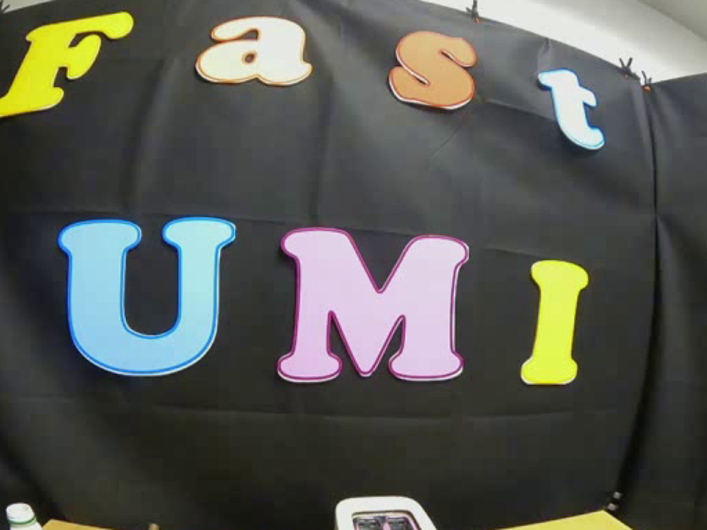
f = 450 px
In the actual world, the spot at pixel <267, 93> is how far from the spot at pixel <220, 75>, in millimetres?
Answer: ~113 mm
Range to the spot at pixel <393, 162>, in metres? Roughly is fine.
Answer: Estimated at 0.86 m.
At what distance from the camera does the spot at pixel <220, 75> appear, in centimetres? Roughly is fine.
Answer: About 81 cm from the camera.
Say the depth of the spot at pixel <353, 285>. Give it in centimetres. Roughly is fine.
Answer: It's about 82 cm away.
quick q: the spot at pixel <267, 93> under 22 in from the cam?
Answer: No.
